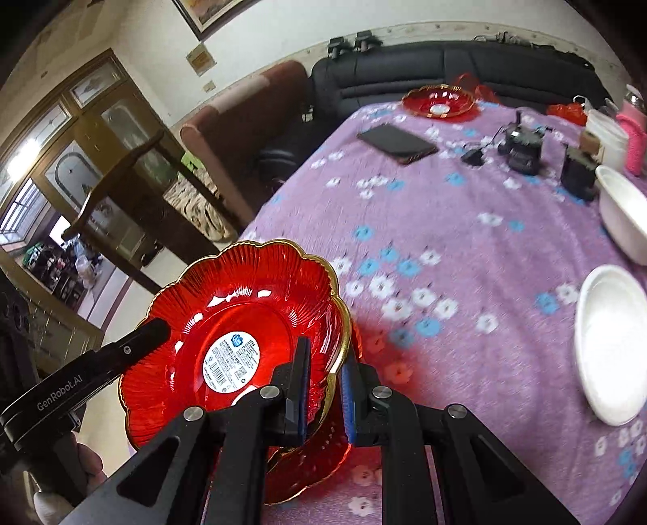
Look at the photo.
Input: Estimate depth: the spot at pixel 263,409.
[a] 0.035 m
[b] 0.068 m
[c] 0.132 m
[d] 0.018 m
Output: [b] 0.068 m
Input: I'd like to know the distance between the spot at pixel 132,310 and the spot at pixel 152,245.
[a] 1.332 m
[b] 0.868 m
Output: [b] 0.868 m
Input: How far away does the spot at pixel 211,439 sit from the point where this was shot?
[a] 0.125 m
[b] 0.030 m
[c] 0.254 m
[d] 0.062 m
Output: [d] 0.062 m
Input: How far does the camera sit from the spot at pixel 322,290?
[a] 0.079 m
[b] 0.145 m
[c] 0.267 m
[d] 0.491 m
Output: [b] 0.145 m
Input: What distance is the spot at pixel 152,245 from the camera at?
[a] 4.817 m
[b] 2.473 m
[c] 1.270 m
[d] 9.384 m
Output: [b] 2.473 m
Input: The spot at pixel 132,310 vs the spot at pixel 444,364: is the first one nearer the camera?
[a] Yes
[b] No
Output: [b] No
